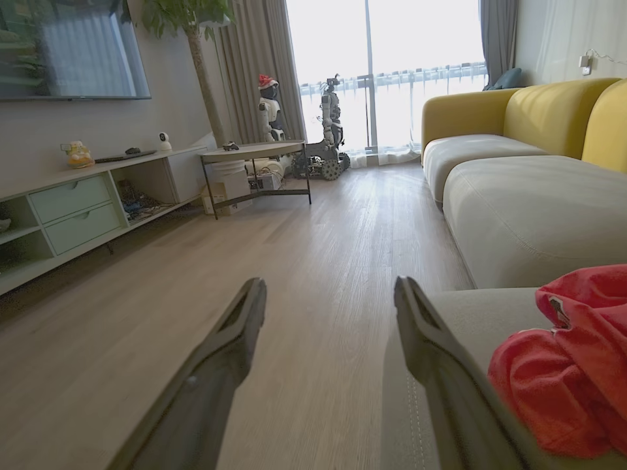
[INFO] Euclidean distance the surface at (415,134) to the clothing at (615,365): 3.90 m
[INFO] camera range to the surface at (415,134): 3.77 m
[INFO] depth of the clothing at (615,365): 0.21 m
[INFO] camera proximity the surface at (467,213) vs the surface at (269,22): the surface at (467,213)
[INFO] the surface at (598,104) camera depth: 1.30 m
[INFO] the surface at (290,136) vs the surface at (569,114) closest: the surface at (569,114)
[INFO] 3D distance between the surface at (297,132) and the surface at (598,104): 2.94 m
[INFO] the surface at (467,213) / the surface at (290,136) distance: 3.07 m
